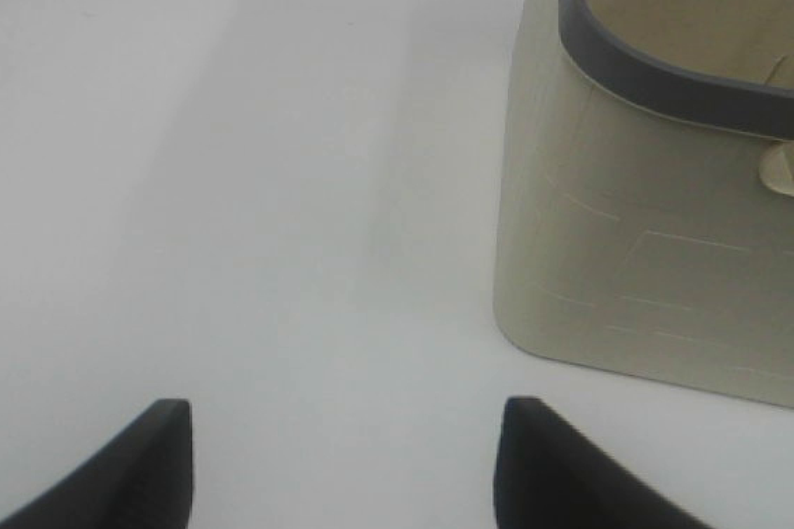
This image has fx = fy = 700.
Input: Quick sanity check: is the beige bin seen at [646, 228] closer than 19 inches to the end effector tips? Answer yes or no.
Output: yes
